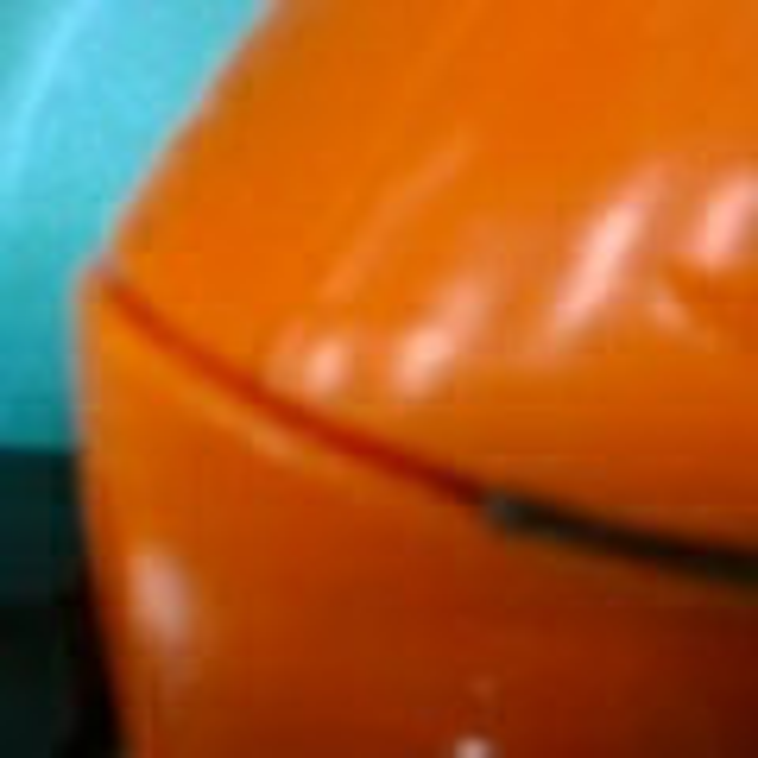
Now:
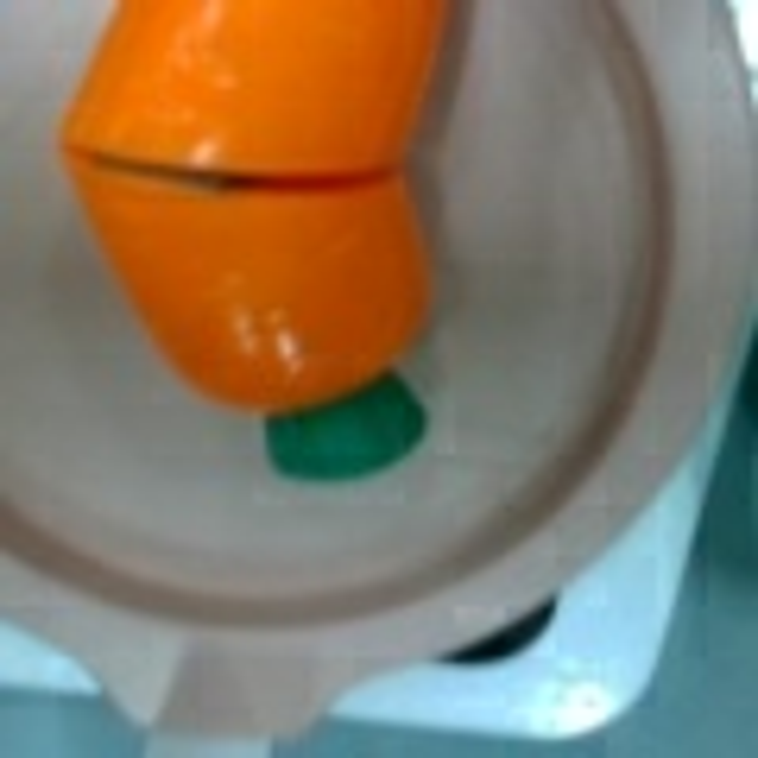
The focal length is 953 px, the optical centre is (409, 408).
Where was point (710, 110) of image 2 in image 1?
out of view
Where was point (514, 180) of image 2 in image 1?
out of view
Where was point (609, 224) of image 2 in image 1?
out of view
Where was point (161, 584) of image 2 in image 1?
out of view
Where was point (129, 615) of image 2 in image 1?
out of view
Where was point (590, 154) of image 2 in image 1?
out of view
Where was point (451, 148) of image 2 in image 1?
out of view
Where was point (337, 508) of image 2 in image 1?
out of view
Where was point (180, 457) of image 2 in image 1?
out of view
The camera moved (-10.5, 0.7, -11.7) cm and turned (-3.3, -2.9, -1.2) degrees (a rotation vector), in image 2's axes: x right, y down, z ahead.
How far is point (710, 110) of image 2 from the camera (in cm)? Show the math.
In image 1: out of view, so can't triangulate
Depth ≈ 11.5 cm
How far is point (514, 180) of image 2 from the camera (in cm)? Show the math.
In image 1: out of view, so can't triangulate
Depth ≈ 12.9 cm
